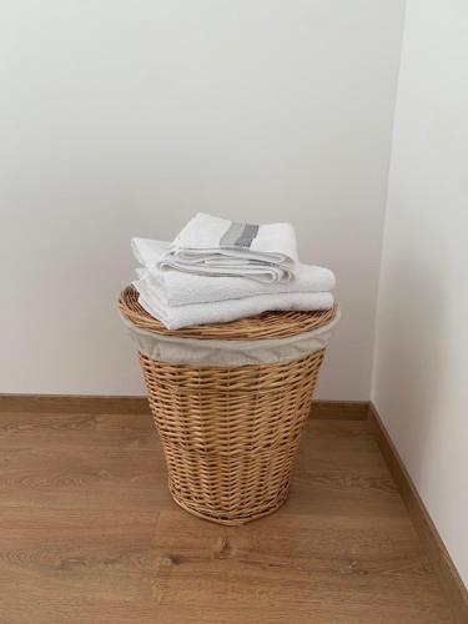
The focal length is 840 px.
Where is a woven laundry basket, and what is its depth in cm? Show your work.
Position in the image: (231, 404)
Edge pixels: (231, 322), (231, 522)
Span in the image = 522 - 322 = 200 px
Actual span ≈ 39.6 cm
Distance from the camera = focal length * actual span / span in the image = 840 * 39.6 / 200 = 166.3 cm
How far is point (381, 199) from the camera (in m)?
2.040
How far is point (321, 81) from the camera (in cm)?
195.4
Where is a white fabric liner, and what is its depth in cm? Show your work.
Position in the image: (229, 347)
Edge pixels: (139, 350), (326, 345)
Span in the image = sqrt((326 - 139)^2 + (350 - 345)^2) = 187 px
Actual span ≈ 35.4 cm
Distance from the camera = focal length * actual span / span in the image = 840 * 35.4 / 187 = 159.0 cm
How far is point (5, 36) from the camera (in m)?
1.942
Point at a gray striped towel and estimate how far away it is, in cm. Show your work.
Position in the image: (234, 248)
Edge pixels: (170, 247), (296, 252)
Span in the image = sqrt((296 - 170)^2 + (252 - 247)^2) = 126 px
Actual span ≈ 24.3 cm
Distance from the camera = focal length * actual span / span in the image = 840 * 24.3 / 126 = 162.0 cm
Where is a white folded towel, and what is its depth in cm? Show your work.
Position in the image: (221, 283)
Edge pixels: (136, 271), (331, 288)
Span in the image = sqrt((331 - 136)^2 + (288 - 271)^2) = 196 px
Actual span ≈ 37.0 cm
Distance from the camera = focal length * actual span / span in the image = 840 * 37.0 / 196 = 158.6 cm
